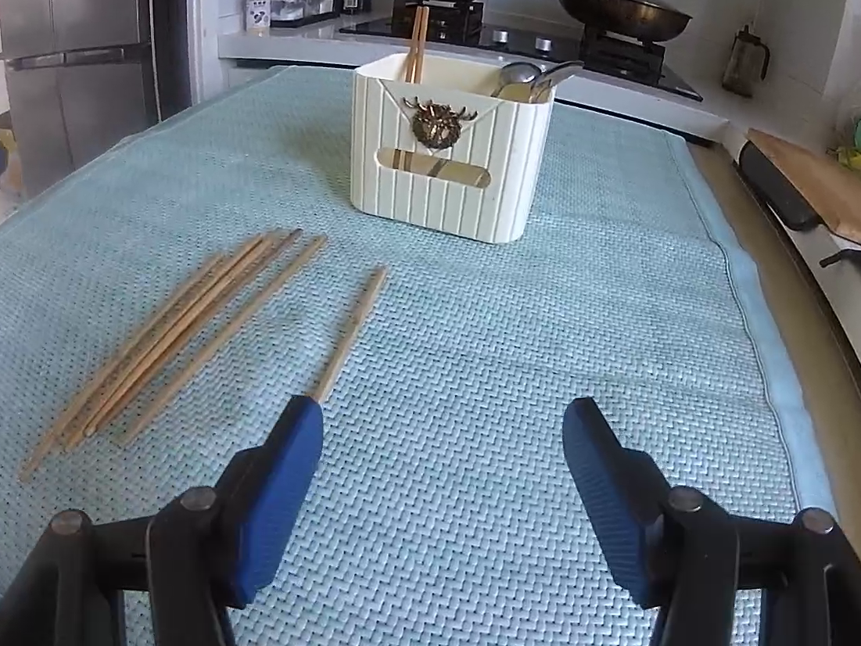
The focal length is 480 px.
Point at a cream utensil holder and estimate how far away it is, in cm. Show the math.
Position in the image: (471, 188)
Edge pixels: (353, 124), (540, 163)
Span in pixels = sqrt((540 - 353)^2 + (163 - 124)^2) = 191 px
Real span: about 15.7 cm
Depth = focal length * real span / span in pixels = 480 * 15.7 / 191 = 39.5 cm
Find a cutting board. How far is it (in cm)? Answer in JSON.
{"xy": [823, 184], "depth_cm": 45.9}
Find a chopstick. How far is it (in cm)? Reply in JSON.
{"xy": [306, 254], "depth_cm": 36.4}
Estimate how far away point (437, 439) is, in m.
0.249
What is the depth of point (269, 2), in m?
0.880
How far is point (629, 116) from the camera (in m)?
0.769
